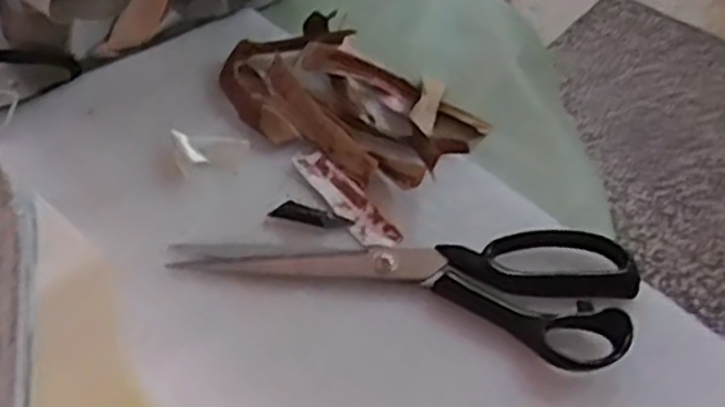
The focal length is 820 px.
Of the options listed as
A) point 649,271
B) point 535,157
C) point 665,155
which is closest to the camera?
point 535,157

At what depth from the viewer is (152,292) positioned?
381mm

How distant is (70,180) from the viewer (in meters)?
0.421

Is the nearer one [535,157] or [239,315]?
[239,315]

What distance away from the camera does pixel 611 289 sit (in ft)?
1.310

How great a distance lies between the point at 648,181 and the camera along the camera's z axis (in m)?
1.536

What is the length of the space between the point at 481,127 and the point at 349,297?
6.32 inches

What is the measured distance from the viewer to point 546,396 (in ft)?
1.197

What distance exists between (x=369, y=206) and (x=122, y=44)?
0.622ft

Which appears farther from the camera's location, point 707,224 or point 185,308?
point 707,224

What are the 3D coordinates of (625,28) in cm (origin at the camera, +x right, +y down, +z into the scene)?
(63.3, -42.1, 197.2)

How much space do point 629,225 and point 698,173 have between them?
24.6cm

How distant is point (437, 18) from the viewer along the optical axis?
580mm

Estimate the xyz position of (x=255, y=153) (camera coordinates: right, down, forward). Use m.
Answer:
(-0.058, -0.027, 0.442)

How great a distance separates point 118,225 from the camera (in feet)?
1.317

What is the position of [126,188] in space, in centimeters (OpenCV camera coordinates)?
(-11.9, -0.8, 41.6)

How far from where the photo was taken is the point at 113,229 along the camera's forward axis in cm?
40.0

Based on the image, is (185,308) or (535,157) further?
(535,157)

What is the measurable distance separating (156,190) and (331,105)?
0.114 m

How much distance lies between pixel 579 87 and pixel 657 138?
7.61 inches

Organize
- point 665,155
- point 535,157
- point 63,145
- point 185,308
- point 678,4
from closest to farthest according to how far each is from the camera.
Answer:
1. point 185,308
2. point 63,145
3. point 535,157
4. point 665,155
5. point 678,4

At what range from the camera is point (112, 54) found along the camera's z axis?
493 mm

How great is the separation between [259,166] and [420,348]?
0.438ft
